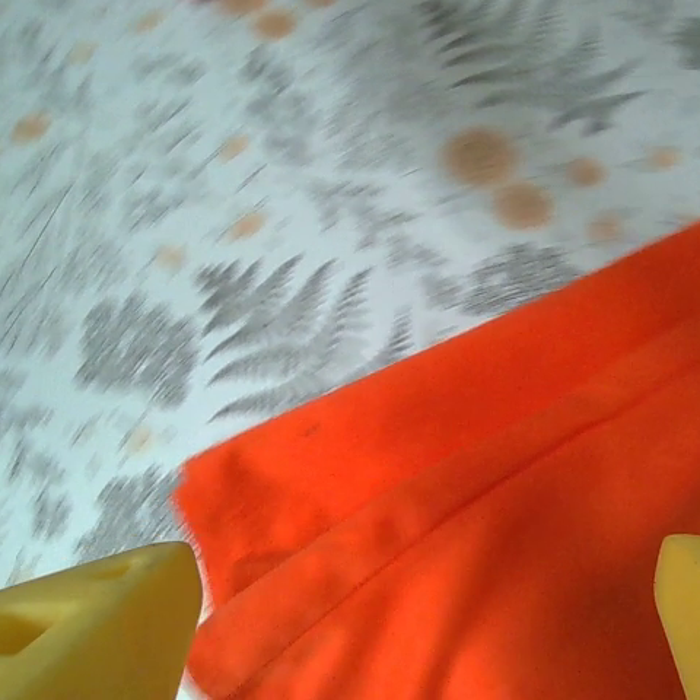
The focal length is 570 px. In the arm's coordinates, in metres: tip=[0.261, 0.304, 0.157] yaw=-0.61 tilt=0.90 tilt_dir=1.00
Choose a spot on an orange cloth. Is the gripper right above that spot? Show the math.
Orange cloth: at (441, 531)
Spot straight below the gripper: (446, 601)
Gap right in the image ≈ -0.002 m
Gap up in the image ≈ 0.023 m
Image right, in the arm's axes = (cos(yaw), sin(yaw)) = (cos(-0.61), sin(-0.61)) = (0.820, -0.573)
Image up, in the arm's axes = (-sin(yaw), cos(yaw)) = (0.573, 0.820)
Move = gap right × image right + gap up × image up = -0.002 × (0.820, -0.573) + 0.023 × (0.573, 0.820) = (0.012, 0.020) m
Goal = tip + move = (0.261, 0.304) + (0.012, 0.020) = (0.273, 0.324) m
Length of the move = √(0.012² + 0.020²) = 0.023 m
Lined up (within 0.02 m)? 0.023 ≥ 0.02, so no
